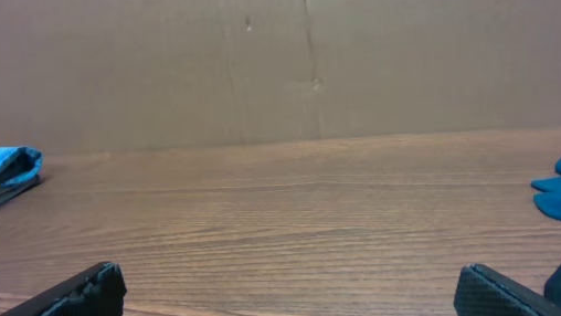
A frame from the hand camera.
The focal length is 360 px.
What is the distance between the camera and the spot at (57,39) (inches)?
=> ~26.4 in
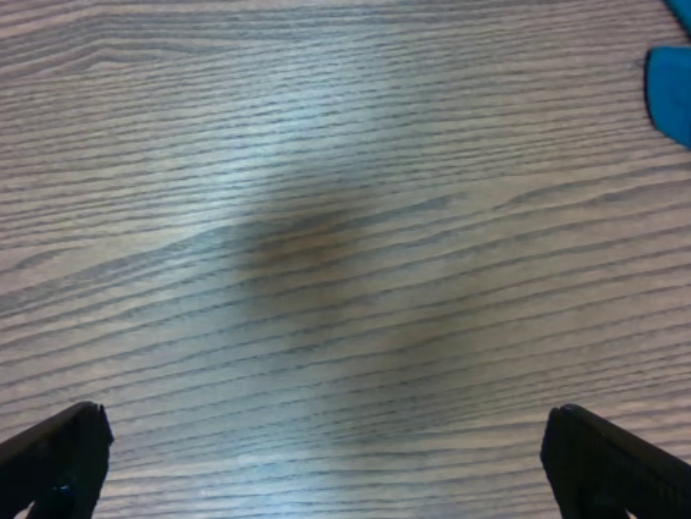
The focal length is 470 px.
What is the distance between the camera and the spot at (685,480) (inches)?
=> ~2.5 in
